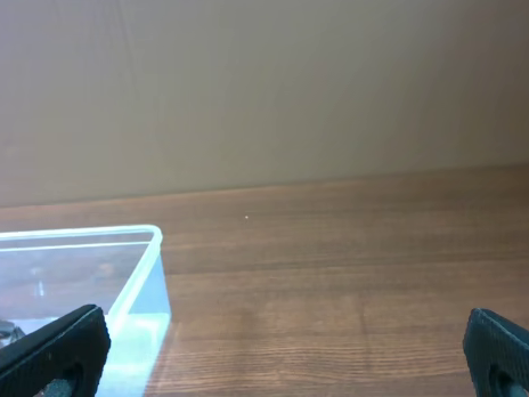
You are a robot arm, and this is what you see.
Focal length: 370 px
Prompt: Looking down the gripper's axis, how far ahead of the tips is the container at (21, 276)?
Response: 0.216 m

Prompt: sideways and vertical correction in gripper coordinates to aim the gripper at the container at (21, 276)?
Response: left 0.261 m, down 0.153 m

